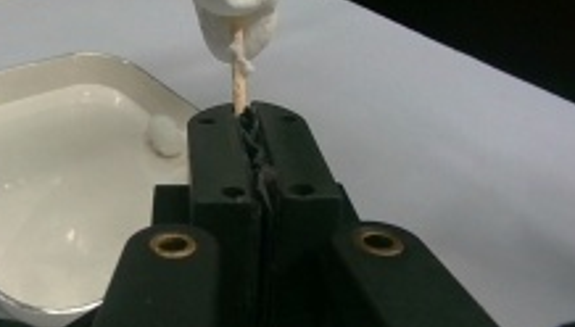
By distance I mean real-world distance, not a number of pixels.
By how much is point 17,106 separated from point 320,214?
260 millimetres

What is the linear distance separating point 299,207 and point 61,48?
32.4cm

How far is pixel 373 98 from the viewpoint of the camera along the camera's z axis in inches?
17.16

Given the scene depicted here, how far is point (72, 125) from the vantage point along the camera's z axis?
0.968 ft

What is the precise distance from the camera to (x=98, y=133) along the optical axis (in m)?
0.297

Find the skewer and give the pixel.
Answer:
(241, 90)

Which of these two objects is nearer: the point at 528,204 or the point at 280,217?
the point at 280,217

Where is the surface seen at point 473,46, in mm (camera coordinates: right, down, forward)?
(265, -172, 882)

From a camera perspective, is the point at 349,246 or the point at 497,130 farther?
the point at 497,130

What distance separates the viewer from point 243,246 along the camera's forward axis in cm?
8.2

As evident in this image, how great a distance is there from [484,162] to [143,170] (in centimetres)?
23.7

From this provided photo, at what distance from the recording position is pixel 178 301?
0.207 feet

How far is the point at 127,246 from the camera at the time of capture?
2.83 inches

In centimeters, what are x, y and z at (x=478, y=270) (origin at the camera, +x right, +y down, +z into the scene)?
(9.5, 5.4, 31.4)

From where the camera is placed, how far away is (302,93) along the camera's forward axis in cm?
40.6

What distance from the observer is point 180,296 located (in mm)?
64

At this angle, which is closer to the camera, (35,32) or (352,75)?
(35,32)

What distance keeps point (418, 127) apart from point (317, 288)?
0.349 meters
